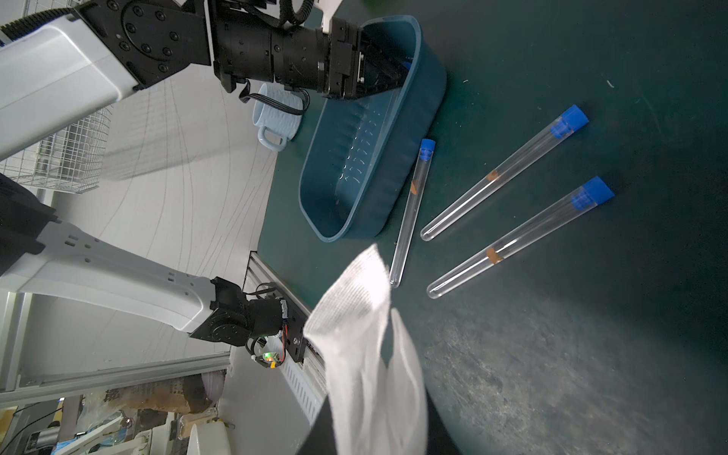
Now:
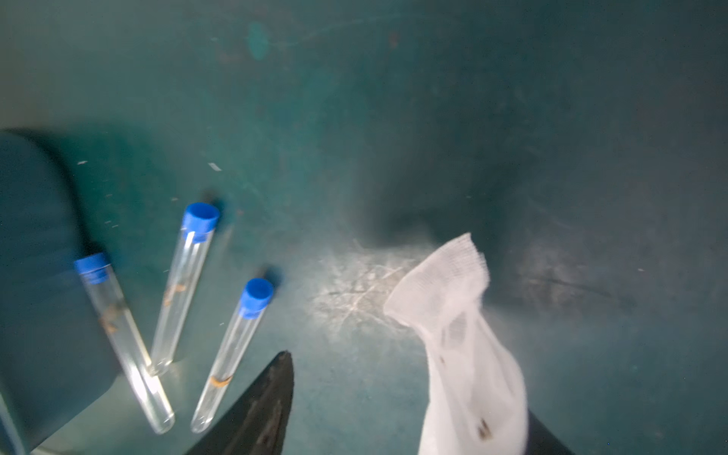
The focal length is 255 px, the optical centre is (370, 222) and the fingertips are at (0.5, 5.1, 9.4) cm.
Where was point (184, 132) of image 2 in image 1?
[590, 58]
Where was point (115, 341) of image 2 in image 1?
[411, 201]
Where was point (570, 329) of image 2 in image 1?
out of view
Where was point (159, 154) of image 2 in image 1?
[547, 75]
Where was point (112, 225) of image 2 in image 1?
[457, 125]
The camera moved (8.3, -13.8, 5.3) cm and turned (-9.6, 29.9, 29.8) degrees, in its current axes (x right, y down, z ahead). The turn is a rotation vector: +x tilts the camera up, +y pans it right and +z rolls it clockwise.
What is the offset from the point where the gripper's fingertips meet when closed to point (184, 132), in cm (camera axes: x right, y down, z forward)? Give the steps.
In image 1: (590, 58)
Lens distortion: small
Corrected for the turn = (590, 58) rotated by (9.6, -29.9, -29.8) degrees = (333, -25)
Parallax in y = -25 - 132 = -157 px
Pixels from centre = -25 - 222 = -247 px
Depth = (focal length × move down - pixels from centre × move ahead) / parallax = (255 × (-13.8) - (-247) × 5.3) / (-157) = (-3519 - (-1309.1)) / (-157) = -2209.9 / (-157) = 14.1 cm
Right of the camera ≈ -10.4 cm
Down from the camera ≈ -4.6 cm
From the fingertips = (right, down, depth) - fingertips = (-10.4, -4.6, 14.1) - (0.5, 5.1, 9.4) = (-10.9, -9.7, 4.7) cm
If I closed now, would that point be between the fingertips? no
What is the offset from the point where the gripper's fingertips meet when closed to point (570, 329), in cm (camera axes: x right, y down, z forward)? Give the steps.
In image 1: out of view, so can't triangulate
Estimated depth ≈ 10.9 cm
Right of the camera ≈ 8.5 cm
Down from the camera ≈ 4.3 cm
From the fingertips = (right, down, depth) - fingertips = (8.5, 4.3, 10.9) - (0.5, 5.1, 9.4) = (8.0, -0.8, 1.5) cm
If I closed now, would that point be between the fingertips? no
